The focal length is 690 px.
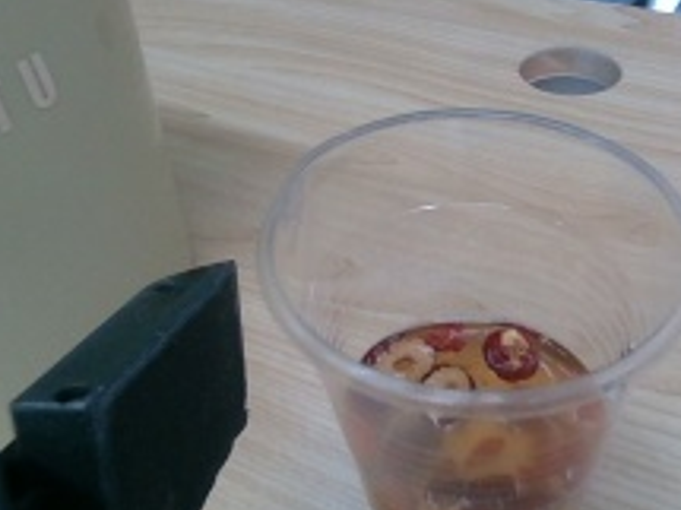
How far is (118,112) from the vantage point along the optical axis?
18.6cm

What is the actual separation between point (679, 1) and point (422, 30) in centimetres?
161.4

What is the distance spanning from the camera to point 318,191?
135 millimetres

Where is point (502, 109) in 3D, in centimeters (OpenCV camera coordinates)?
(7.4, -6.7, 30.9)

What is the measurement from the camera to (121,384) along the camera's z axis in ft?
0.226

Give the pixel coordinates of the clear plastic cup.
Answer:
[483, 356]

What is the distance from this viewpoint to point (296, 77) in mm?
351

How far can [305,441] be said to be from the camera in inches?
7.65

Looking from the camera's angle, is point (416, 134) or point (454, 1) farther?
point (454, 1)

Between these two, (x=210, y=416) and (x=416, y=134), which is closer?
(x=210, y=416)

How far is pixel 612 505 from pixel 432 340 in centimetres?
6.4

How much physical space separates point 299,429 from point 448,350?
0.059 meters

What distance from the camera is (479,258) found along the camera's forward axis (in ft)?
0.521

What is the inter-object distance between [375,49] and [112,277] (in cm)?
21.8

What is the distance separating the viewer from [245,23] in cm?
40.5

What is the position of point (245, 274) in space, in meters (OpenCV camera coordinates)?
(-0.032, 0.007, 0.250)

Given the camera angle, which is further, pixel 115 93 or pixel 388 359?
pixel 115 93

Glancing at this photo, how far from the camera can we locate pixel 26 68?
0.157m
